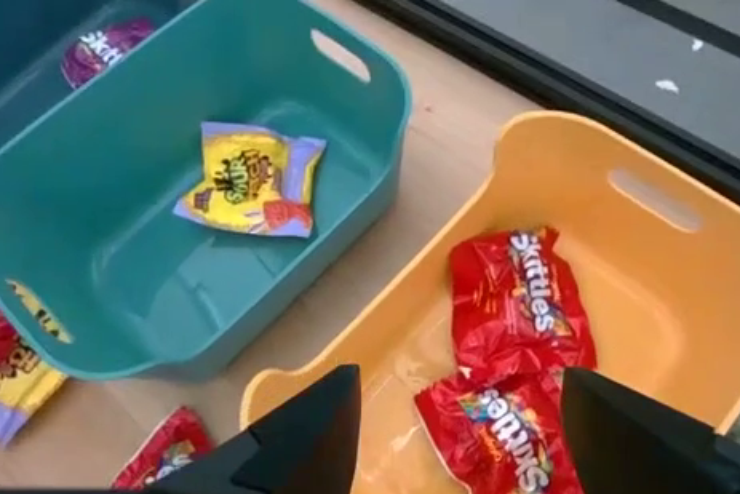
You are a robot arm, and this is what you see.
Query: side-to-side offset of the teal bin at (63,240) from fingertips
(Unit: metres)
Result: 0.206 m to the left
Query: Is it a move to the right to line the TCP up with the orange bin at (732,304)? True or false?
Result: true
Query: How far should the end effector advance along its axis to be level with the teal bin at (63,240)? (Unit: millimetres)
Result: ~183 mm
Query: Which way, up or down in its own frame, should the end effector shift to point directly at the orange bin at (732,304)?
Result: down
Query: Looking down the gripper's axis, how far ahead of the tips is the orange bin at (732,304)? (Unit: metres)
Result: ~0.116 m
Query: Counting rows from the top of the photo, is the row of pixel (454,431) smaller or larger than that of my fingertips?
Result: larger
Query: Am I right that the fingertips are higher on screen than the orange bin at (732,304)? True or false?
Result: false
